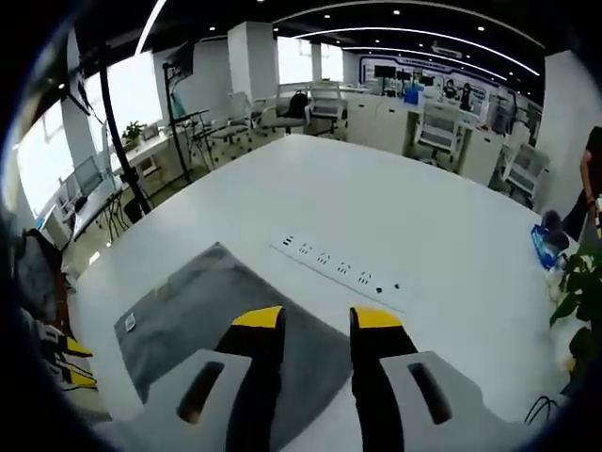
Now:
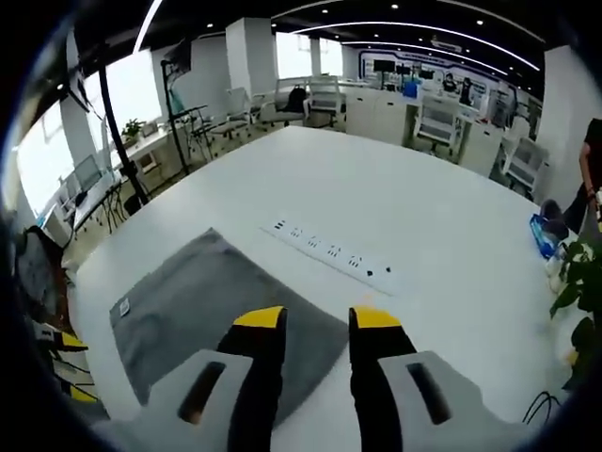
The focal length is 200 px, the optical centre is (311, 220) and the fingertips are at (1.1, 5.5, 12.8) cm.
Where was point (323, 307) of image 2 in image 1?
[333, 325]
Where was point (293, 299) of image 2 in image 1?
[305, 318]
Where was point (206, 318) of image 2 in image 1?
[215, 332]
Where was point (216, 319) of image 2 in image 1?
[222, 330]
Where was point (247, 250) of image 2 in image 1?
[256, 267]
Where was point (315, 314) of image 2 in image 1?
[327, 332]
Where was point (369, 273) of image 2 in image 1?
[378, 290]
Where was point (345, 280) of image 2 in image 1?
[355, 297]
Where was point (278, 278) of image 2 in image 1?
[289, 296]
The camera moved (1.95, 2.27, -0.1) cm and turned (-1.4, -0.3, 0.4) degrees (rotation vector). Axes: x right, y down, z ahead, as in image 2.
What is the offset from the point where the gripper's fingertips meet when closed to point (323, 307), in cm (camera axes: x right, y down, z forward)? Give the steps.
Same point in image 1: (333, 325)
Lens distortion: too large to triangulate
Estimated depth ≈ 27.2 cm
Right of the camera ≈ 1.6 cm
Down from the camera ≈ 12.7 cm
Offset = (right, down, depth) − fingertips = (1.6, 12.7, 27.2) − (1.1, 5.5, 12.8) = (0.5, 7.2, 14.4) cm
Is that point where the fingertips would close? no
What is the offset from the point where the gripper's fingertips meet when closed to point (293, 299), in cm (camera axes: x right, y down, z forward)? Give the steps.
Same point in image 1: (305, 318)
Lens distortion: small
With the camera's turn undone = (305, 318) rotated by (1.4, 0.3, -0.4) degrees = (307, 312)
Parallax in x = 307 − 293 = 14 px
Pixels from centre = 307 − 311 = -4 px
Depth = (focal length × move right − pixels from centre × move ahead) / parallax = (200 × 1.95 − (-4) × (-0.1)) / 14 = (390 − 0.4) / 14 = 389.6 / 14 = 27.8 cm
Right of the camera ≈ -2.6 cm
Down from the camera ≈ 11.8 cm
Offset = (right, down, depth) − fingertips = (-2.6, 11.8, 27.8) − (1.1, 5.5, 12.8) = (-3.7, 6.3, 15.0) cm
Is that point where the fingertips would close? no
